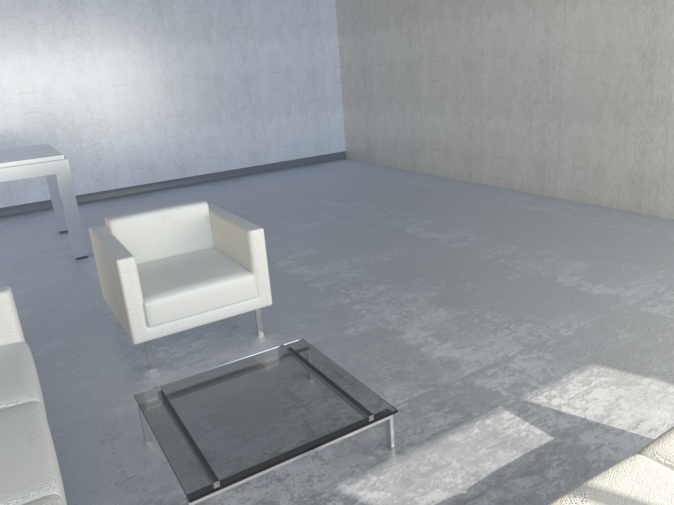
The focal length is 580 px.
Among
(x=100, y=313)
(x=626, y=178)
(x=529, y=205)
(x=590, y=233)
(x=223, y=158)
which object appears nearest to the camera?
(x=100, y=313)

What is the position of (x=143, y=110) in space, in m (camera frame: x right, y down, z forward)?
(-2.35, -1.72, 7.07)

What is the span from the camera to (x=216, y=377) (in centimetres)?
241

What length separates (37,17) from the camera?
6.29 metres

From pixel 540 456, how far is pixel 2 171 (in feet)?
13.7

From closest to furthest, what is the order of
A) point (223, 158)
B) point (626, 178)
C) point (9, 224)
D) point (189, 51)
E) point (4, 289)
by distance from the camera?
point (4, 289)
point (626, 178)
point (9, 224)
point (189, 51)
point (223, 158)

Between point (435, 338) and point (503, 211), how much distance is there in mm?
2584

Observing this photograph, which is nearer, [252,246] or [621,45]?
[252,246]

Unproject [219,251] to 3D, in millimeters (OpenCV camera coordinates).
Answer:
(-705, -6, 3502)

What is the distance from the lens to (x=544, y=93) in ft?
17.8

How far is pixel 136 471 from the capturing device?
2.17m

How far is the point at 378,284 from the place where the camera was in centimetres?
379

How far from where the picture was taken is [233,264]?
3211mm

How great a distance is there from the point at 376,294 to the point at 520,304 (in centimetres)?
85

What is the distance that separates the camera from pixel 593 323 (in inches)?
119

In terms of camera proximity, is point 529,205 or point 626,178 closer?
point 626,178

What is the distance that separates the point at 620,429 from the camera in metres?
2.20

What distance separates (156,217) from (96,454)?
4.74ft

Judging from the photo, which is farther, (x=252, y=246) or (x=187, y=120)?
(x=187, y=120)

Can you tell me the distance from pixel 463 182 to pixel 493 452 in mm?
4737

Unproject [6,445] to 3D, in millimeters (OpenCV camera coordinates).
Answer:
(-986, 577, 1743)

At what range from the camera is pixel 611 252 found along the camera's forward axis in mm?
4025

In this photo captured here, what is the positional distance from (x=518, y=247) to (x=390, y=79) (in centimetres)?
383
